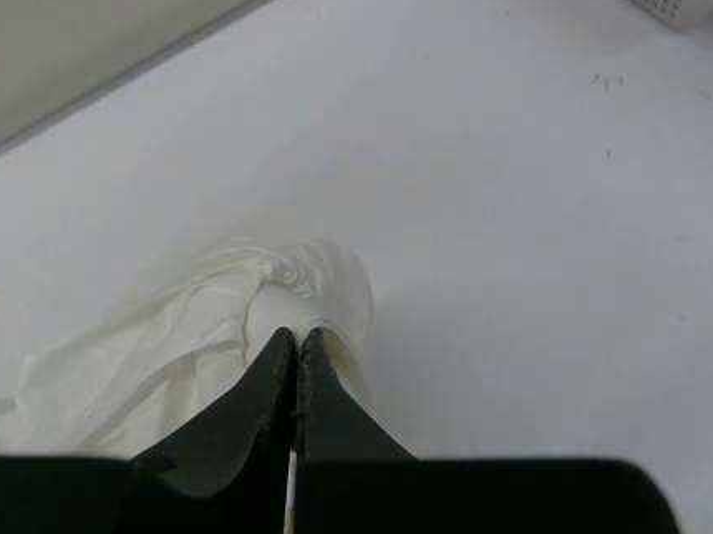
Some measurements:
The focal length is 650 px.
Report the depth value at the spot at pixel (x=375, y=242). 56.4 cm
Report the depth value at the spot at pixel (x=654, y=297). 53.8 cm
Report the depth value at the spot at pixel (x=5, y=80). 57.6 cm
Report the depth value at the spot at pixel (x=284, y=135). 61.5 cm
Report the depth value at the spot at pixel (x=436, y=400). 50.6 cm
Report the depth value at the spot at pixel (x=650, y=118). 61.3 cm
